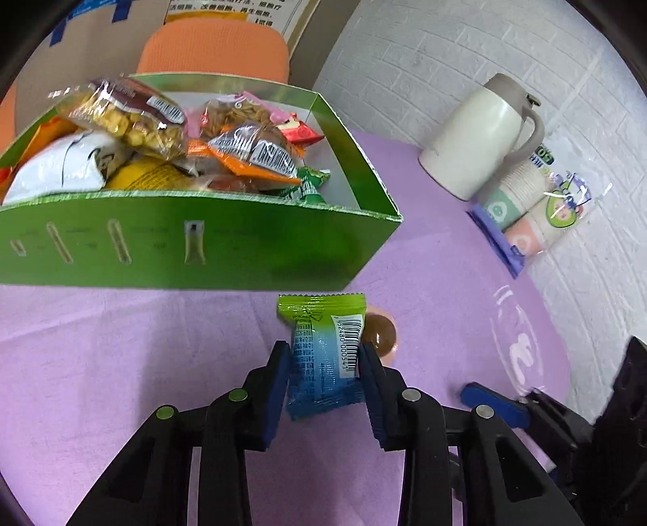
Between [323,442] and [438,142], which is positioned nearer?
[323,442]

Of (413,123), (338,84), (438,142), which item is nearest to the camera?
(438,142)

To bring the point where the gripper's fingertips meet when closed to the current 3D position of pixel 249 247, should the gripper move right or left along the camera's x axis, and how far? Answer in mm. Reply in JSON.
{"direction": "left", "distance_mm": 33}

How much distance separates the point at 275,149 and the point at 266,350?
107 mm

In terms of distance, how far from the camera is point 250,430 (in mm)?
62

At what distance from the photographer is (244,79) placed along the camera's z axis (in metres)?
0.178

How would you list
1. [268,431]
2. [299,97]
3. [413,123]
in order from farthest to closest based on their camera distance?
[413,123], [299,97], [268,431]

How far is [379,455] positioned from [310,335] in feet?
0.261

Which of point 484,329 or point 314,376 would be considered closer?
point 314,376

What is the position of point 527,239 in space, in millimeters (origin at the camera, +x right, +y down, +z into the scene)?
(324, -71, 296)

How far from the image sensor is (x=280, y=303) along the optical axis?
12.9 centimetres

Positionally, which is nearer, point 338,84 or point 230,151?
point 230,151

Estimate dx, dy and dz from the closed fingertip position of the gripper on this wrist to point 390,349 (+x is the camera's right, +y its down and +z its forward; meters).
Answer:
(0.039, 0.004, 0.011)

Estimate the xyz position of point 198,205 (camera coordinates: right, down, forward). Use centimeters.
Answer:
(-4.5, -2.8, 7.7)

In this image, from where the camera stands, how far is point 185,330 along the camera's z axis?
10.9 centimetres

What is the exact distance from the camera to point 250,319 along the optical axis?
128 mm

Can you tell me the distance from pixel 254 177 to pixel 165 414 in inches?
4.53

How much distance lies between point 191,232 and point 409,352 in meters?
0.147

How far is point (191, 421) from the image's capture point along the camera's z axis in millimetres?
64

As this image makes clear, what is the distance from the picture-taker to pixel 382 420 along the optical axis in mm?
68

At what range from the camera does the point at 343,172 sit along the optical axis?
6.18 inches

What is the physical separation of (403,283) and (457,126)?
0.330 metres

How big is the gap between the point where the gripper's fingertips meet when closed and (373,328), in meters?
0.031

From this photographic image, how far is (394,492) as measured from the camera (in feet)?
0.330

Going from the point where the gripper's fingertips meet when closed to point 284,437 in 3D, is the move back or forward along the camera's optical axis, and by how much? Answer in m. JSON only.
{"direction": "back", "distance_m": 0.029}

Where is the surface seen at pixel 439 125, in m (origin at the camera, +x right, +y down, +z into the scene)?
(0.264, -0.365, 0.443)

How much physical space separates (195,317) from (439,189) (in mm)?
401
